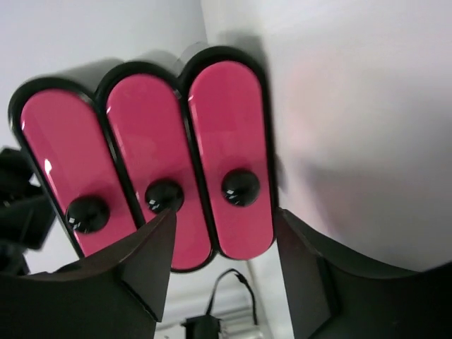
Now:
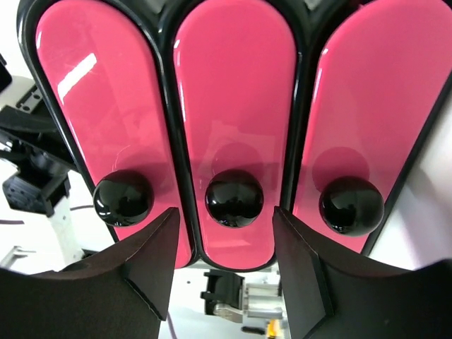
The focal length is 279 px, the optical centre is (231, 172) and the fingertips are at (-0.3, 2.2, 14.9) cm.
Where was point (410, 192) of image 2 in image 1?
[279, 172]
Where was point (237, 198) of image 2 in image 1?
[164, 193]
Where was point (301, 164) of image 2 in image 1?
[203, 166]
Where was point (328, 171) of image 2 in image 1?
[221, 168]
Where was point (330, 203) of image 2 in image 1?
[226, 186]
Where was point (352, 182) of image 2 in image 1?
[236, 171]
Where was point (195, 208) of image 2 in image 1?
[142, 217]
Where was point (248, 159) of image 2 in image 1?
[168, 169]
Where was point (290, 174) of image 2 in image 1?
[198, 174]
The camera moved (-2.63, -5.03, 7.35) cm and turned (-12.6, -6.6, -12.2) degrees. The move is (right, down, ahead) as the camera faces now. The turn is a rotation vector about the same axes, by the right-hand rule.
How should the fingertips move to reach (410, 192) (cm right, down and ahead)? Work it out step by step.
Match in image 1: (279, 172)
Lens distortion: small
With the camera's turn undone = (279, 172) rotated by (12.6, 6.6, 12.2) degrees = (320, 124)
Disparity in x = 320 - 410 = -90 px
Pixels from centre = 320 - 231 = 89 px
Depth = (focal length × move right - pixels from centre × move ahead) / disparity = (279 × (-2.63) - 89 × 7.35) / (-90) = (-733.77 - 654.15) / (-90) = -1387.92 / (-90) = 15.4 cm
Right of the camera = (x - centre x) × depth / focal length = (410 - 231) × 15.4 / 279 = 9.9 cm
Down from the camera = (y - centre y) × depth / focal length = (192 - 172) × 15.4 / 279 = 1.1 cm
Offset = (right, down, depth) - fingertips = (9.9, 1.1, 15.4) - (-0.3, 2.2, 14.9) = (10.2, -1.1, 0.5) cm
Between the fingers? no
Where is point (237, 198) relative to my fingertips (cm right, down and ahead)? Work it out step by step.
Match in image 1: (164, 193)
Lens distortion: small
With the camera's turn undone = (164, 193) rotated by (12.6, 6.6, 12.2) degrees = (200, 121)
Disparity in y = 121 - 198 = -77 px
Pixels from centre = 121 - 172 = -51 px
Depth = (focal length × move down - pixels from centre × move ahead) / disparity = (279 × (-5.03) - (-51) × 7.35) / (-77) = (-1403.37 - (-374.85)) / (-77) = -1028.52 / (-77) = 13.4 cm
Right of the camera = (x - centre x) × depth / focal length = (237 - 231) × 13.4 / 279 = 0.3 cm
Down from the camera = (y - centre y) × depth / focal length = (198 - 172) × 13.4 / 279 = 1.2 cm
Offset = (right, down, depth) - fingertips = (0.3, 1.2, 13.4) - (-0.3, 2.2, 14.9) = (0.6, -1.0, -1.5) cm
Between the fingers? no
